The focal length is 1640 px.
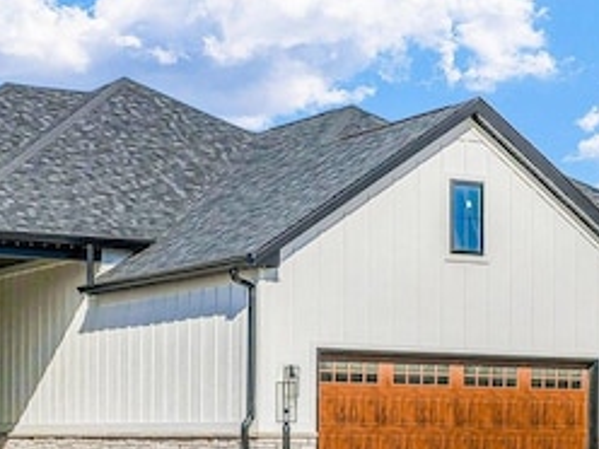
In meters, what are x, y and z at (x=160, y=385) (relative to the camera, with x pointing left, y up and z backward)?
(2.33, -2.70, -27.48)

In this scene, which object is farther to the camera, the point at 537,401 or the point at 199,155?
the point at 199,155

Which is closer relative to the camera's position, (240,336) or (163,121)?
(240,336)

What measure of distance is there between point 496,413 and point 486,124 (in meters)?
4.80

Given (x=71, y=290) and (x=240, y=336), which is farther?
(x=71, y=290)

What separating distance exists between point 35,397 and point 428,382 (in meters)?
8.61

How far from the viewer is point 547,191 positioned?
28.4m

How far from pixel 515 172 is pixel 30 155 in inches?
373

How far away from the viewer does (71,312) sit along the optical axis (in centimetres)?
3046

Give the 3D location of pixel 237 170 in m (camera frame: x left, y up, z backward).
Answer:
(1.24, 1.10, -33.26)

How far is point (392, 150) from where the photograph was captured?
2680 cm

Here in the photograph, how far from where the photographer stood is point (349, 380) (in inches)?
1032

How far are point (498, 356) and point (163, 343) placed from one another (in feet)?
18.3

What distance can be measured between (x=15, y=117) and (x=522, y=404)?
1278 cm

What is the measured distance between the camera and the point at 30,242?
2862 cm

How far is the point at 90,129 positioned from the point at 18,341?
4633mm

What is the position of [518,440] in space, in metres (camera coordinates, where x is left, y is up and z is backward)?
(-3.64, -3.62, -27.75)

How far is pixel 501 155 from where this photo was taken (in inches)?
1103

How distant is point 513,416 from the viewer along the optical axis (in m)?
27.7

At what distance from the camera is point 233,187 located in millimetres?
31585

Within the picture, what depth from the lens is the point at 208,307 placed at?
87.1 feet
